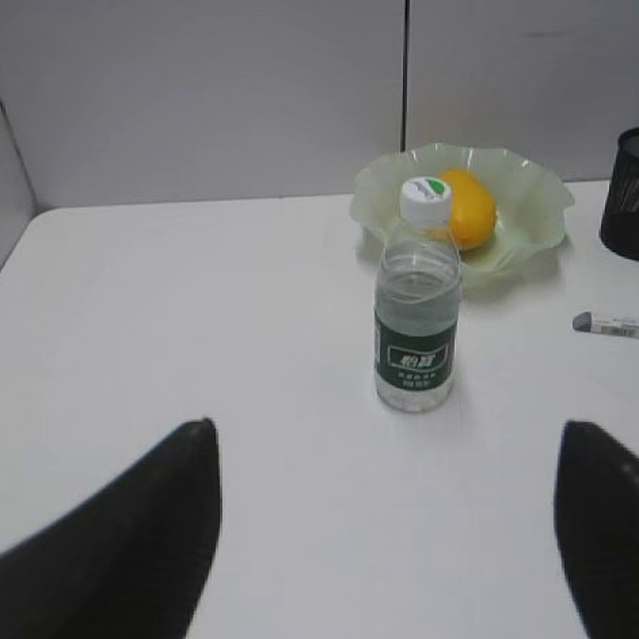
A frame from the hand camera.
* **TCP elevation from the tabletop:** 10.7 in
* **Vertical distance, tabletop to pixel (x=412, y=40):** 6.5 in
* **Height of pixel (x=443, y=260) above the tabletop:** 4.9 in
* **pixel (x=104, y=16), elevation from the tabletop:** 7.7 in
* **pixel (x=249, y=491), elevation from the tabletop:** 0.0 in
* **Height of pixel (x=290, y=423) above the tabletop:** 0.0 in
